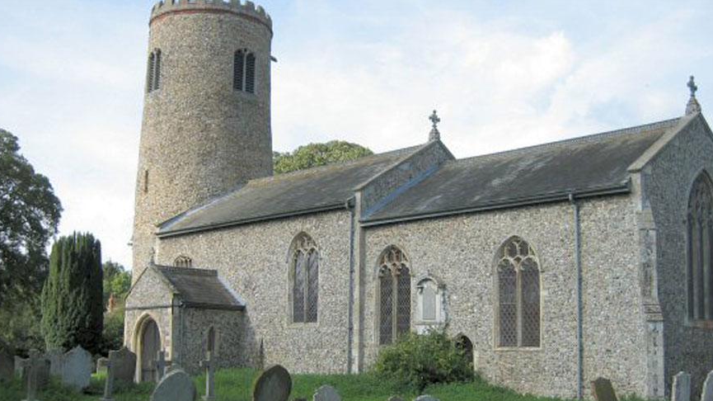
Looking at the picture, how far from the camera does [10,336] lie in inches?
2189

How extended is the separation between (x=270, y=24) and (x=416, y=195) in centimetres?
1618

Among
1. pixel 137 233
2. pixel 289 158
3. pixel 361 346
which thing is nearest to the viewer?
pixel 361 346

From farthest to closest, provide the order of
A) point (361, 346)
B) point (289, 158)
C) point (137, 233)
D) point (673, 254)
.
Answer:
point (289, 158)
point (137, 233)
point (361, 346)
point (673, 254)

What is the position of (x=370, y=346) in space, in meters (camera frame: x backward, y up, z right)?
(-26.07, -4.14, 0.40)

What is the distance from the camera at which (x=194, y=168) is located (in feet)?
122

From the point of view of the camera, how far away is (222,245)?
31.7m

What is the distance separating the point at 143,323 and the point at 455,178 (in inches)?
445

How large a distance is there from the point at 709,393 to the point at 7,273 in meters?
32.5

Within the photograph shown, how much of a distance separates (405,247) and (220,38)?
53.6 feet

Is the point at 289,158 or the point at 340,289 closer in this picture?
the point at 340,289

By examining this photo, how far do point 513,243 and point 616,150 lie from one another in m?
3.86

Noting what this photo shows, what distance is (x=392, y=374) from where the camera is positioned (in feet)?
76.0

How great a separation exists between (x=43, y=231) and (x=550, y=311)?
2701 centimetres

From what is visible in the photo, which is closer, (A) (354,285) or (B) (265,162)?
(A) (354,285)

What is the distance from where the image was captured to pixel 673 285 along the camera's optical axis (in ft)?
71.2

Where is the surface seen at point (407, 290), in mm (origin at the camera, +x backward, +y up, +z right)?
(-25726, -2502, 1430)

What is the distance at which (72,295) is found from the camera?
32.2m

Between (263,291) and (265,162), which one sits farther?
(265,162)

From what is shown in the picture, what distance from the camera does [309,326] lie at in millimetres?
27792

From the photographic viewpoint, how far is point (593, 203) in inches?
859

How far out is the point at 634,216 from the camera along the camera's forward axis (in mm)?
20993

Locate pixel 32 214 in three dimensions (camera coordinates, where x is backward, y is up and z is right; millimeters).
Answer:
(-41229, -644, -14456)
